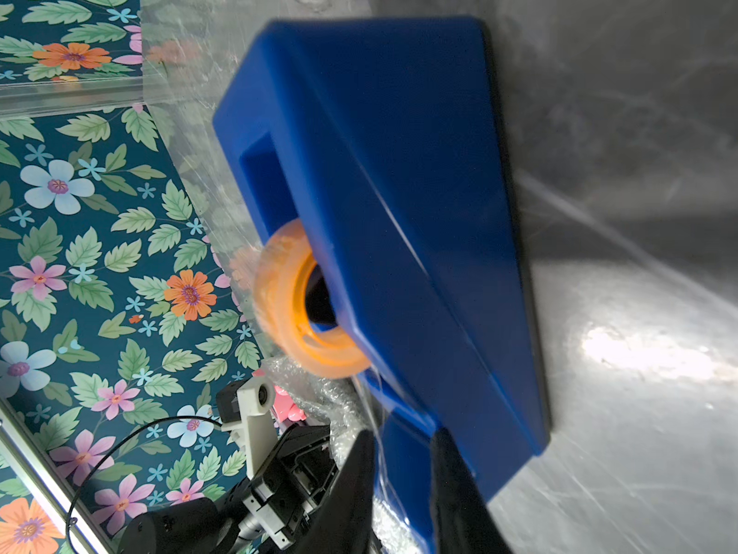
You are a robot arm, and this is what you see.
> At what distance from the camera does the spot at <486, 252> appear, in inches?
Roughly 3.5 in.
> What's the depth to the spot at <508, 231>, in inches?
Roughly 3.7 in.
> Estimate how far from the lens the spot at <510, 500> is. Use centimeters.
Roughly 17.0 cm.
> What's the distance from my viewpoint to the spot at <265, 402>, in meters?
Roughly 0.345 m.
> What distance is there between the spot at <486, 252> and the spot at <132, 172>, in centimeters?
Roughly 77.9 cm.
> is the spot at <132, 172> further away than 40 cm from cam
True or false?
True.
